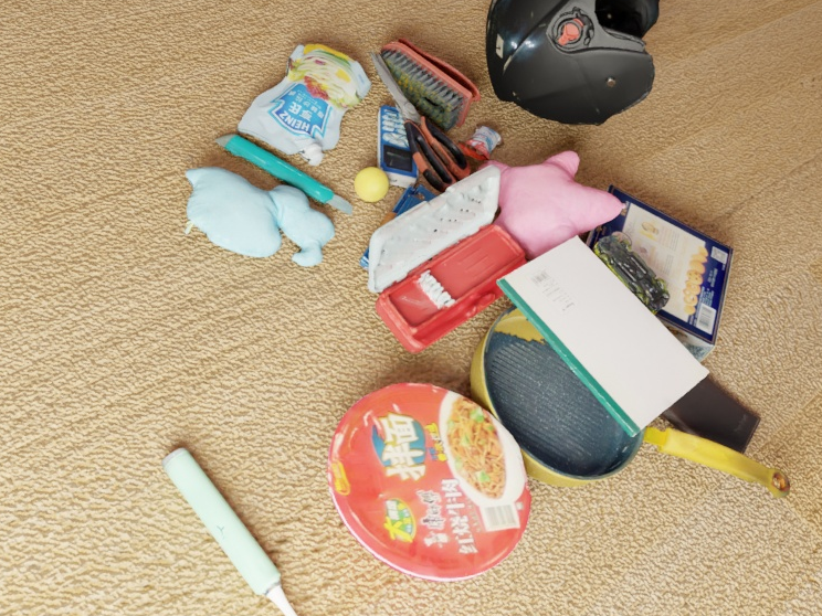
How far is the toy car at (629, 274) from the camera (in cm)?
115.6
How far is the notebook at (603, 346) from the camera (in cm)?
107.0
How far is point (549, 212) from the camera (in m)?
1.169
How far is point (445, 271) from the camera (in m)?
1.045
